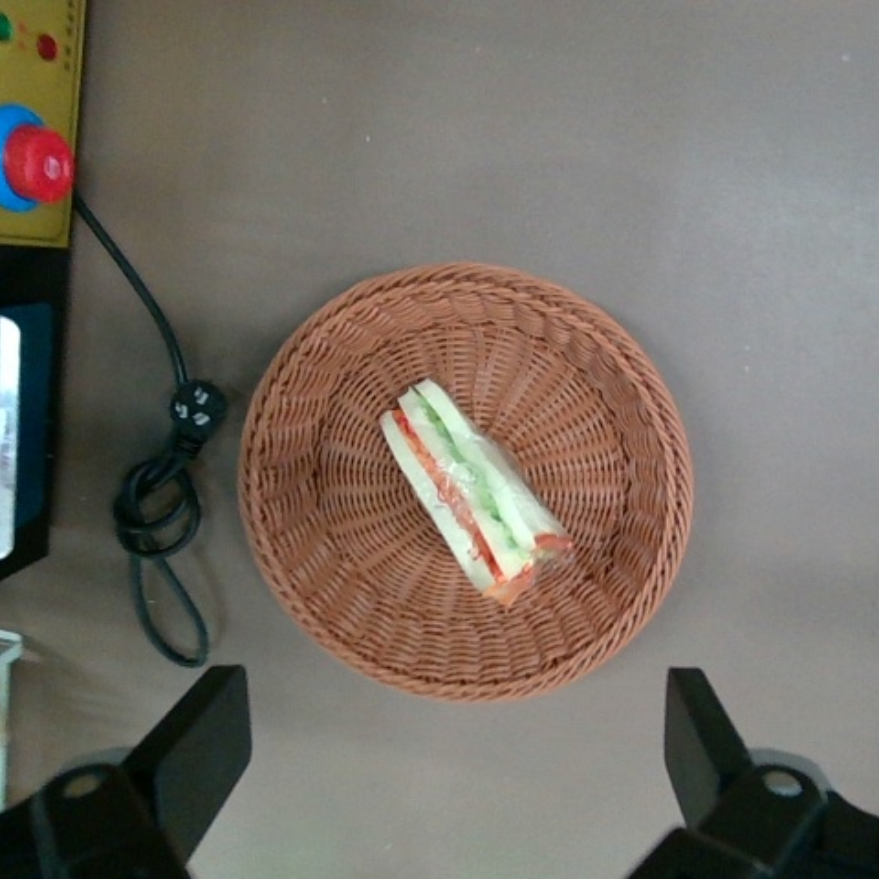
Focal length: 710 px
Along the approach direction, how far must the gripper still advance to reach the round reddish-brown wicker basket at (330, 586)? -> 0.328 meters.
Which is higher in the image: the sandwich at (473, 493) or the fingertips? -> The sandwich at (473, 493).
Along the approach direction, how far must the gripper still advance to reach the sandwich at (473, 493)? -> 0.248 meters.
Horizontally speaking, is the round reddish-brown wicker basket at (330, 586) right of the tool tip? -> Nope.
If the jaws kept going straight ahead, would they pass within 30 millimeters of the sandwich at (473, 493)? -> Yep.
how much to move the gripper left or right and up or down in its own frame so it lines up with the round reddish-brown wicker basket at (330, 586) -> 0.117 meters left / 0.101 meters down.
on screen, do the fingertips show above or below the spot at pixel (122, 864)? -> Above.
